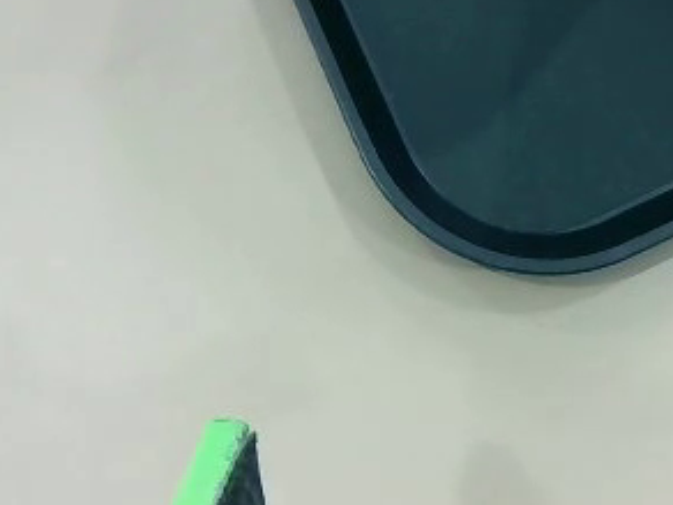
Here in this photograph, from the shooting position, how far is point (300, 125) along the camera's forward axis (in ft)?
0.869

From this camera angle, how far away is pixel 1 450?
0.257 m

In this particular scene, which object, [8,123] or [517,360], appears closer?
[517,360]

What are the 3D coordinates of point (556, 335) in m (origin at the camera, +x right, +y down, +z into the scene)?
(0.066, 0.025, 0.245)

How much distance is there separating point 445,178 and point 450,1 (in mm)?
61

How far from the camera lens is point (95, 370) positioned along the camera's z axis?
0.847 ft

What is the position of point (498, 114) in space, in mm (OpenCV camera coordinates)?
(50, -43, 255)

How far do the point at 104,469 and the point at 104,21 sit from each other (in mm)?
149

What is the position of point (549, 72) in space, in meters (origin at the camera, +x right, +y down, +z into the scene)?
(0.067, -0.057, 0.256)

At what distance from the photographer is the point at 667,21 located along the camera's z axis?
255 mm

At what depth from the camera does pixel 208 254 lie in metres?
0.261

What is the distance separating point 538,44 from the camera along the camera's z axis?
25.8 centimetres

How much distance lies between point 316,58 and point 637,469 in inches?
6.49

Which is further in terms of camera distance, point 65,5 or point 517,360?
point 65,5

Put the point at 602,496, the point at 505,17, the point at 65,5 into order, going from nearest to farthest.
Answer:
1. the point at 602,496
2. the point at 505,17
3. the point at 65,5

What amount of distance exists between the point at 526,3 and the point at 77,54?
0.510 feet

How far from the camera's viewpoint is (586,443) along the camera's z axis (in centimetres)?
23.8

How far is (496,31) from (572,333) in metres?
0.100

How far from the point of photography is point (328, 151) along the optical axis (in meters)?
0.263

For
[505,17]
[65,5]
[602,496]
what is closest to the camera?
[602,496]

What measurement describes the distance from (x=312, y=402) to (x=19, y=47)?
16.2 centimetres

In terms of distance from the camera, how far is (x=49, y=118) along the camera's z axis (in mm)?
275
